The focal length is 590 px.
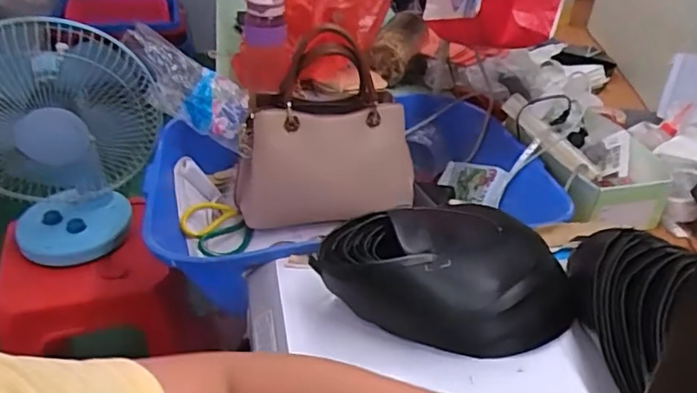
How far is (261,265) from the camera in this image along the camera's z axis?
73.9cm

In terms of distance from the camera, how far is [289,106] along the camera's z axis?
0.859 m

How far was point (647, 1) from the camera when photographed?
148.1 cm

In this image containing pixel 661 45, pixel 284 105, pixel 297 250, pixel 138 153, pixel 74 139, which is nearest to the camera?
pixel 297 250

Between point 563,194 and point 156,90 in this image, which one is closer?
point 563,194

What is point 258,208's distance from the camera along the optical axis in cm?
95.8

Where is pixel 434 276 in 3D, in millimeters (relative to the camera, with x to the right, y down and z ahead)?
(91, 84, 622)

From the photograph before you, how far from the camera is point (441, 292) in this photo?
625 millimetres

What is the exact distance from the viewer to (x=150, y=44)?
975 millimetres

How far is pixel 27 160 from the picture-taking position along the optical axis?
3.132 ft

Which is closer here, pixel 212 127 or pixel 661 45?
pixel 212 127

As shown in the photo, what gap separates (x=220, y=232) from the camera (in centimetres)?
92.0

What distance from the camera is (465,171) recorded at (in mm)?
1111

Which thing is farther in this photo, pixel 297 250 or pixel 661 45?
pixel 661 45

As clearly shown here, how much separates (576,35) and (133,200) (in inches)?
51.55

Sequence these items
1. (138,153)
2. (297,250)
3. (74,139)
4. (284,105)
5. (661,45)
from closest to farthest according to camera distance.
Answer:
1. (297,250)
2. (284,105)
3. (74,139)
4. (138,153)
5. (661,45)

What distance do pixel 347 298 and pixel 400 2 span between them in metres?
1.079

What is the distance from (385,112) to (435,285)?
348 millimetres

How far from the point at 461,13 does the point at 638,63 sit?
0.791 meters

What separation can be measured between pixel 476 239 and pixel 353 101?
0.361m

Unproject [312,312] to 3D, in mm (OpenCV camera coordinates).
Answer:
(-42, 137, 699)

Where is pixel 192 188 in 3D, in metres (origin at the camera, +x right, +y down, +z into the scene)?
(-0.257, -0.013, 0.979)

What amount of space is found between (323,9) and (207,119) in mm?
326
